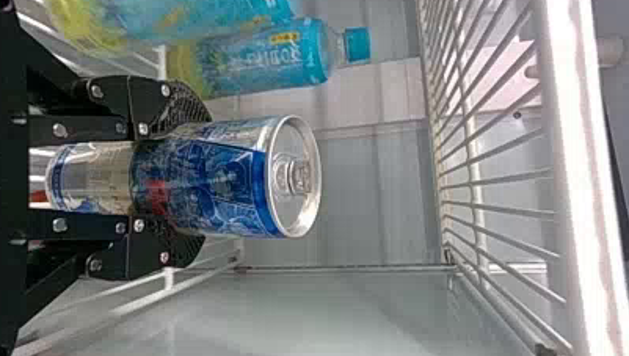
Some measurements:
### Length of the straight line joining the can at 226,178 and the surface at 237,69?
A. 5.3 cm
B. 22.5 cm
C. 13.9 cm
D. 8.6 cm
B

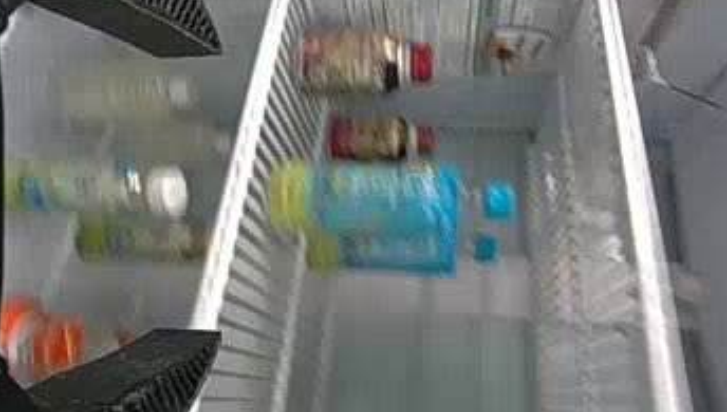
### Length of the straight line joining the orange bottle at 26,341 and the white-capped bottle at 91,186?
A. 13.6 cm
B. 22.5 cm
A

